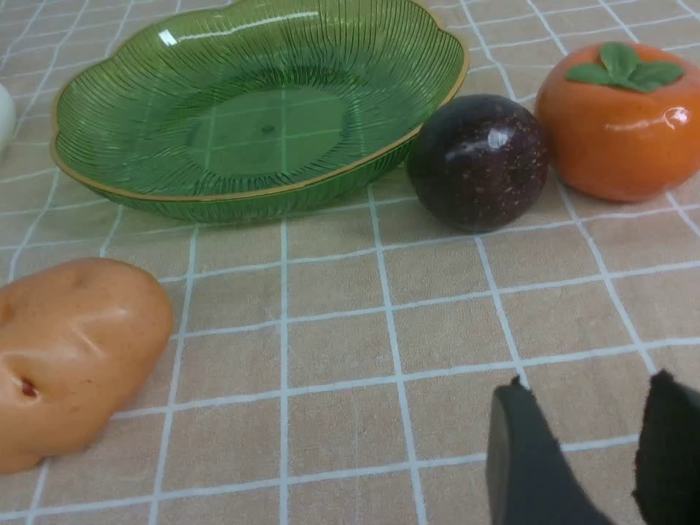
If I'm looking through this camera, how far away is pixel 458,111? Roughly 11.9 inches.
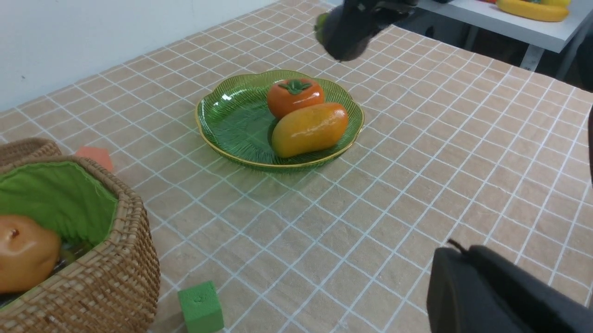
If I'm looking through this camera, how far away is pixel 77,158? Roughly 16.0 inches.
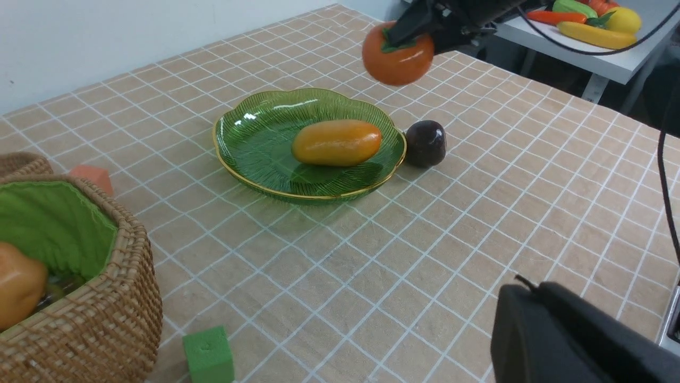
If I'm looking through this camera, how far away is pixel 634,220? Roughly 25.5 inches.
